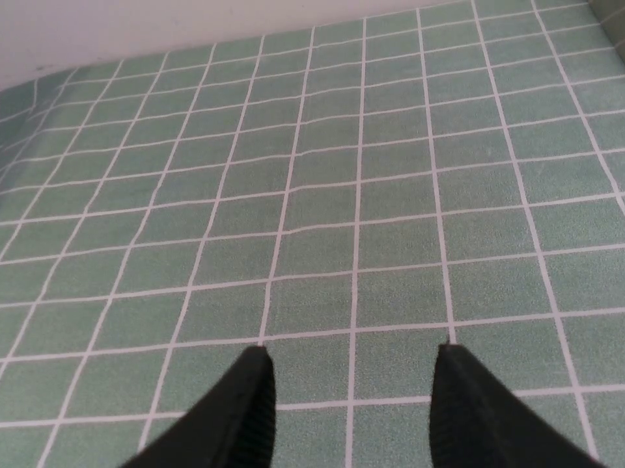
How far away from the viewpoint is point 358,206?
0.351m

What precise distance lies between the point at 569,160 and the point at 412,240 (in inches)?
4.28

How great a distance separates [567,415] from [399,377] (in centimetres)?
7.0

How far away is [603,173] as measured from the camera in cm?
32.5

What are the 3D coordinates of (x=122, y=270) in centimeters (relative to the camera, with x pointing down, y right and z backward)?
(2.2, -11.2, -35.3)

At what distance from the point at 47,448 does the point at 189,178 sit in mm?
198

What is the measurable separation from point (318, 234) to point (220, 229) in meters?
0.064

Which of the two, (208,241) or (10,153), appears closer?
(208,241)

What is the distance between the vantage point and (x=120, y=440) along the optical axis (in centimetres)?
26.7

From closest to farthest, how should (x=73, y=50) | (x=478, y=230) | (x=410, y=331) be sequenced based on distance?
(x=410, y=331) → (x=478, y=230) → (x=73, y=50)

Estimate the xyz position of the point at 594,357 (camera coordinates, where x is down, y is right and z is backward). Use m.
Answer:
(0.052, 0.119, -0.244)

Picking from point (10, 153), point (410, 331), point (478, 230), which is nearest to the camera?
point (410, 331)

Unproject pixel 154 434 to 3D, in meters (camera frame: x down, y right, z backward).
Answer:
(0.090, -0.070, -0.265)

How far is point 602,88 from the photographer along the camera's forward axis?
38.4cm

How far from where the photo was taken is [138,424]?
0.271 m

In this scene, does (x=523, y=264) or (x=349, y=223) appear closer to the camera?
(x=523, y=264)

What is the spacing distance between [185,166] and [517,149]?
8.89 inches

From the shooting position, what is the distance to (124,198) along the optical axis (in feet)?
1.346

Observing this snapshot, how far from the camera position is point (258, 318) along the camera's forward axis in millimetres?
302

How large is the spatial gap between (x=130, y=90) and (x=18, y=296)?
24.1 centimetres

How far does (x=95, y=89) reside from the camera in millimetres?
549

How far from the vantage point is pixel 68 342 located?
32.0cm

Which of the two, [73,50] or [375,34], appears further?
[73,50]
